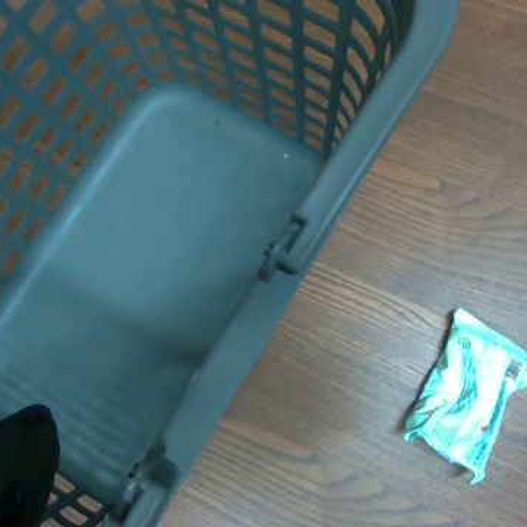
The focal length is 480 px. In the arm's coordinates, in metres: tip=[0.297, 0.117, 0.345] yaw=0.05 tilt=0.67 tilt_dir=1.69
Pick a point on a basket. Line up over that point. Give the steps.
Basket: at (101, 155)
Where the gripper would land: (316, 381)
Gap right in the picture ≈ -0.211 m
Gap up in the picture ≈ 0.215 m
Picture right, in the arm's axes = (cos(yaw), sin(yaw)) = (cos(0.05), sin(0.05)) = (0.999, 0.050)
Picture up, in the arm's axes = (-sin(yaw), cos(yaw)) = (-0.050, 0.999)
Move = gap right * picture right + gap up * picture up = -0.211 * (0.999, 0.050) + 0.215 * (-0.050, 0.999) = (-0.222, 0.204) m
New position = tip + move = (0.297, 0.117) + (-0.222, 0.204) = (0.075, 0.321) m
Distance to move = sqrt((-0.222)^2 + 0.204^2) = 0.301 m
Lined up before the move (within 0.02 m)? 0.301 >= 0.02, so no
